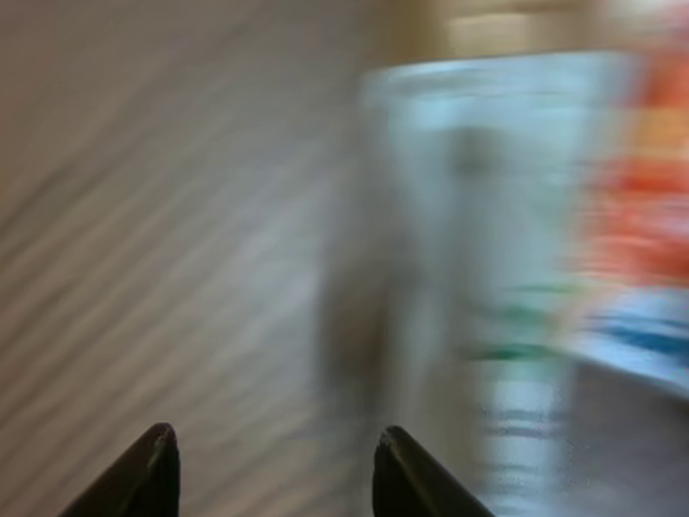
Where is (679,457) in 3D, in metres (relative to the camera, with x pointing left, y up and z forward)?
(-0.093, -0.056, 0.169)

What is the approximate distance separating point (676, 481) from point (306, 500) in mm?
108

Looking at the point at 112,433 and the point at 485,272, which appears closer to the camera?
the point at 485,272

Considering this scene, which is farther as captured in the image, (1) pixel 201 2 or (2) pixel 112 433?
(2) pixel 112 433

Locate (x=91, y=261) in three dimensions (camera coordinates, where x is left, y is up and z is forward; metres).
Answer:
(0.086, -0.001, 0.180)

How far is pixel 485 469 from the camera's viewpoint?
0.574ft

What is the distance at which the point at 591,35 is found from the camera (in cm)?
15.2

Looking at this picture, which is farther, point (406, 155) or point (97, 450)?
point (97, 450)

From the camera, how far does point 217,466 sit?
186 mm

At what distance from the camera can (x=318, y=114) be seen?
0.545ft

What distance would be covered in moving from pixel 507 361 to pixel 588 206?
0.159 ft

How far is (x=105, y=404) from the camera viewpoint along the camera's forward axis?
7.36 inches

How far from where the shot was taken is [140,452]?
0.078 metres

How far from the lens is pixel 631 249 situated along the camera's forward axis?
0.159 metres

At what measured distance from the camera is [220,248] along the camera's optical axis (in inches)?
6.89

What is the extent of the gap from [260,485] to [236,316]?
5.8 centimetres

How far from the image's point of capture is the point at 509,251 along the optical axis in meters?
0.163

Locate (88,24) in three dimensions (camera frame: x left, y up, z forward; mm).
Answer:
(82, 75, 169)

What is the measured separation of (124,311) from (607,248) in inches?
5.82

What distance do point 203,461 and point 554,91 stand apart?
0.513 feet

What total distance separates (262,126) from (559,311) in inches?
3.99
